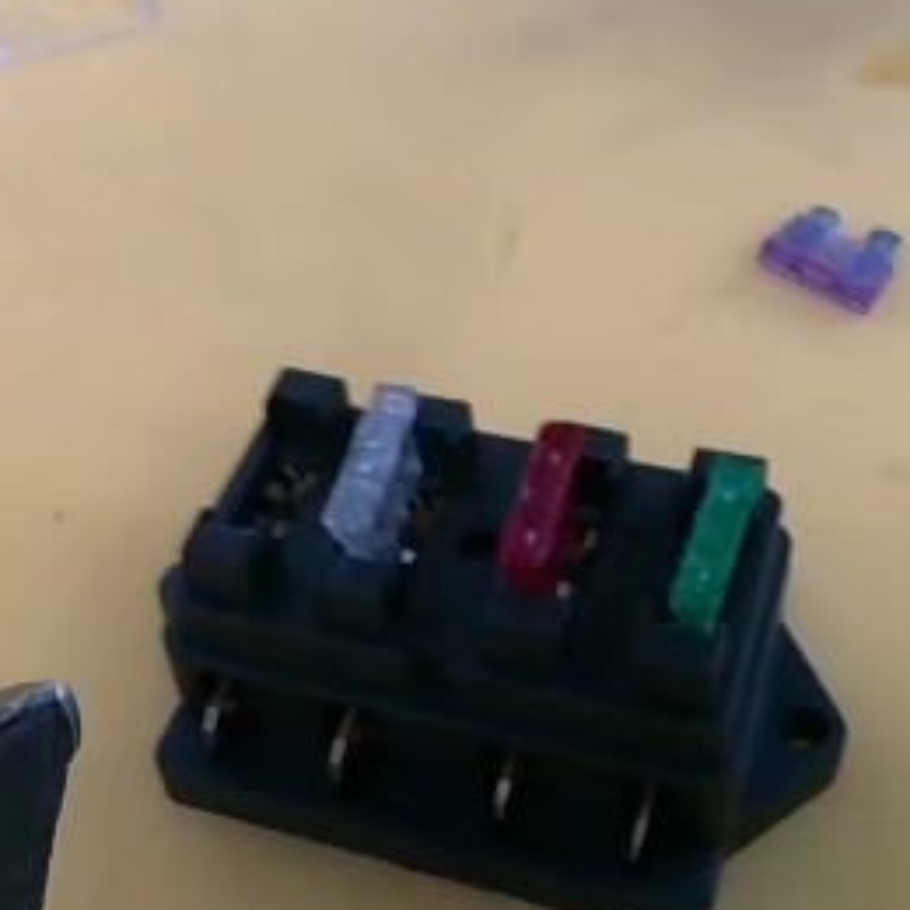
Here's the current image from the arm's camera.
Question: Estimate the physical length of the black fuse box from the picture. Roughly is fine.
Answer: 7 centimetres.

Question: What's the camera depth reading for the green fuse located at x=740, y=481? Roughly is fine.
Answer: 13 centimetres.

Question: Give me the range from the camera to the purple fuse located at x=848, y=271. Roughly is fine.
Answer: 20 centimetres.

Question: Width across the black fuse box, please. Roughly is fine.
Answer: 5 centimetres.

